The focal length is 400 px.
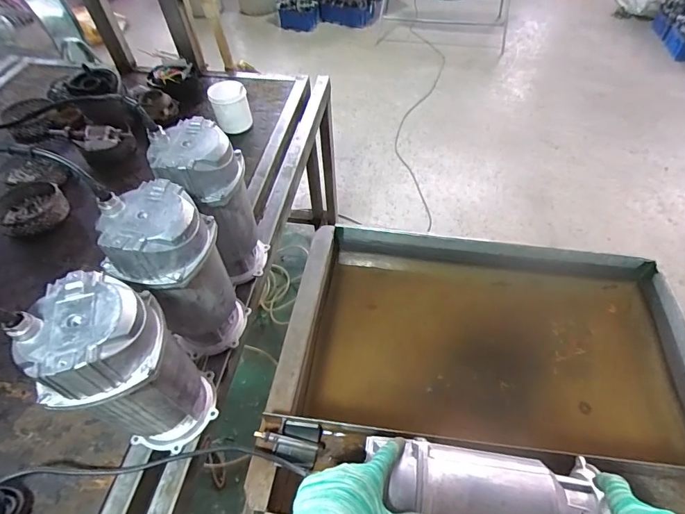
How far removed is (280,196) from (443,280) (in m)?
0.45

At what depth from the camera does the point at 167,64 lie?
1.22 m

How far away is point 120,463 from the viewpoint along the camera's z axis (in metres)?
0.63

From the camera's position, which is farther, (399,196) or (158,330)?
(399,196)

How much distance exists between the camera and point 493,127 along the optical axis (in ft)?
8.29

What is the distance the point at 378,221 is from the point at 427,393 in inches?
49.01

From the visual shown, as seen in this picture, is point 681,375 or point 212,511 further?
point 212,511

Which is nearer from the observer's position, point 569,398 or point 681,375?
point 681,375

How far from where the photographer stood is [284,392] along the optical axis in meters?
0.67

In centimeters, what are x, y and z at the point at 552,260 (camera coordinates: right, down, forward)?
(48.2, 0.9, 88.5)

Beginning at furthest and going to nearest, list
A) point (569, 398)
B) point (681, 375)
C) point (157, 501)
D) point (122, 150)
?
point (122, 150)
point (569, 398)
point (681, 375)
point (157, 501)

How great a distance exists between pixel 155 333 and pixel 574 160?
2394mm

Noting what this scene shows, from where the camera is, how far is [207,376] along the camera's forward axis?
679mm

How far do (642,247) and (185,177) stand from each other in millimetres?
2083

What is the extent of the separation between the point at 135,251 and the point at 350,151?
6.408 ft

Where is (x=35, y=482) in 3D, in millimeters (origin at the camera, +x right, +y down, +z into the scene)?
(-439, 324, 606)

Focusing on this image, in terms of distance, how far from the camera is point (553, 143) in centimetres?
240.8

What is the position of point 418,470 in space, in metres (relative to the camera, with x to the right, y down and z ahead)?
(0.092, 0.253, 0.469)

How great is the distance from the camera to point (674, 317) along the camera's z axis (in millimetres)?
754

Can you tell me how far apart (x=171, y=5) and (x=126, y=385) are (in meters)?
1.14

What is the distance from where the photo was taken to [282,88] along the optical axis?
1302 mm

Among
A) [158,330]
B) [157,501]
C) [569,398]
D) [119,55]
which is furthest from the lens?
[119,55]

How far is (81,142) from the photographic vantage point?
1066 millimetres
